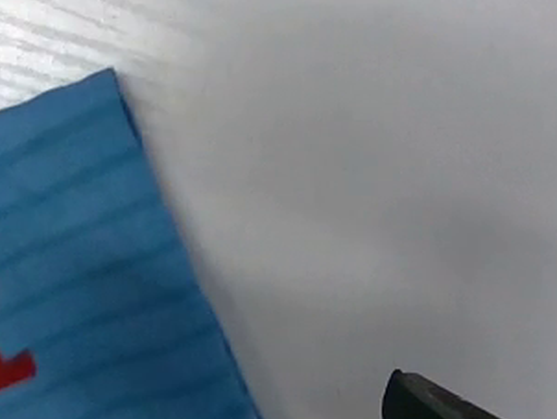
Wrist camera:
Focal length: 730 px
pixel column 26, row 325 depth (from camera) = 173 millimetres.
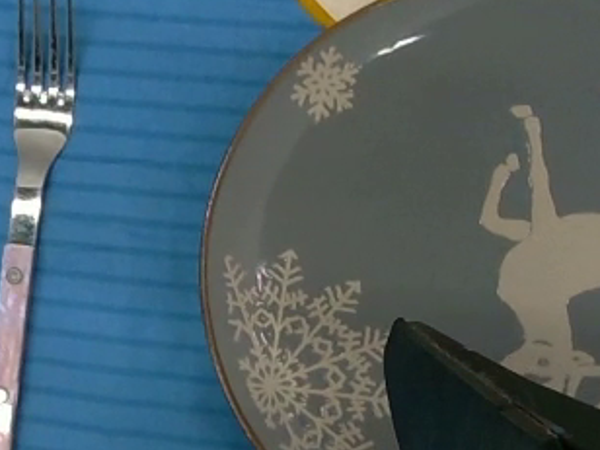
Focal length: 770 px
pixel column 94, row 299 depth (from camera) = 287 millimetres.
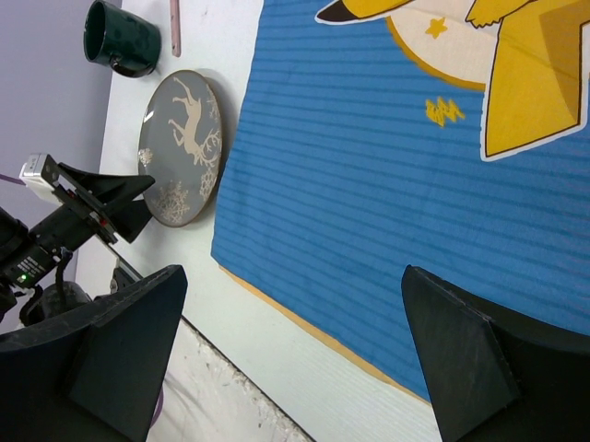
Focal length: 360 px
pixel column 223, row 49 depth (from camera) = 459 millimetres.
